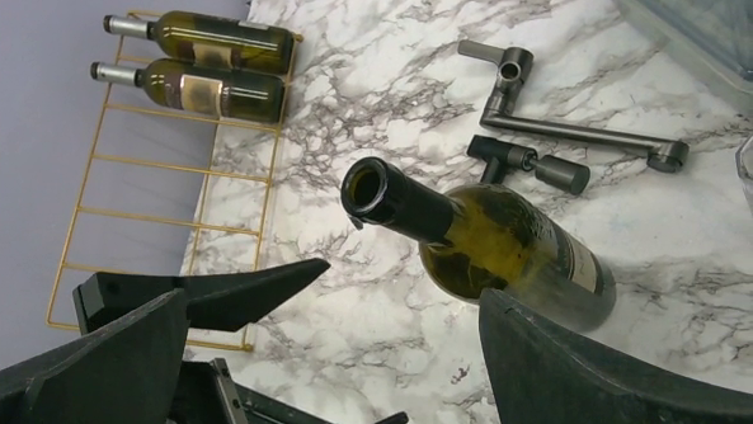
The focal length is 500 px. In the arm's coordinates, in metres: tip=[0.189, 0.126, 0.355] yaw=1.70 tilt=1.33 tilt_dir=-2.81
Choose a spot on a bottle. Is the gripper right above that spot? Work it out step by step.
Bottle: pixel (506, 253)
Spot straight below the gripper: (631, 383)
Offset right in the image ≈ -0.005 m
Offset up in the image ≈ 0.057 m
Image right, in the arm's axes = (cos(yaw), sin(yaw)) = (cos(1.70), sin(1.70)) = (-0.129, 0.992)
Image up, in the arm's axes = (-sin(yaw), cos(yaw)) = (-0.992, -0.129)
Move = offset right × image right + offset up × image up = -0.005 × (-0.129, 0.992) + 0.057 × (-0.992, -0.129) = (-0.056, -0.012) m
New position = tip + move = (0.189, 0.126) + (-0.056, -0.012) = (0.133, 0.114) m
Length of the move = √((-0.056)² + (-0.012)²) = 0.057 m
Lined up (within 0.02 m)? 0.057 ≥ 0.02, so no
